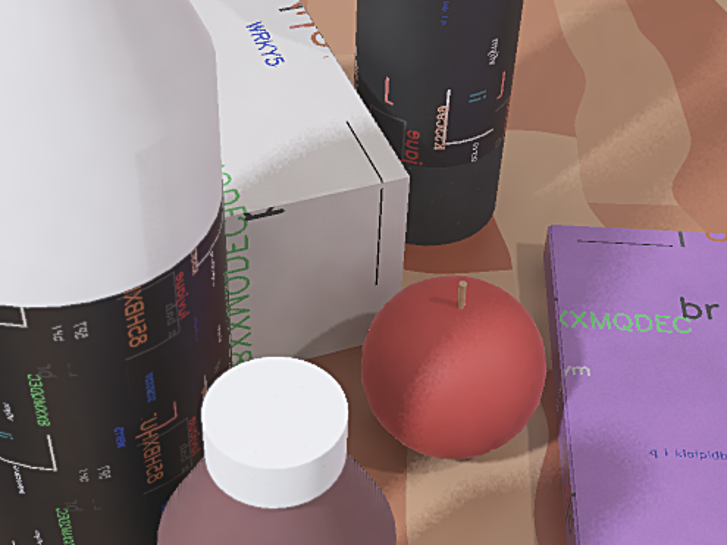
pixel <228, 0> / the box at <298, 182> distance (cm) = 11.1
straight-line distance pixel <629, 288> to pixel <58, 353> (cm) = 25.4
the box at <298, 182> depth (cm) = 42.6
farther object (pixel <726, 253> | pixel <226, 437>) = pixel <726, 253>
pixel <228, 0>/pixel <621, 96> closer to camera = pixel <228, 0>
farther from lens, pixel <58, 353> or pixel <469, 260> = pixel <469, 260>
measured depth of pixel <629, 288> (cm) = 48.4
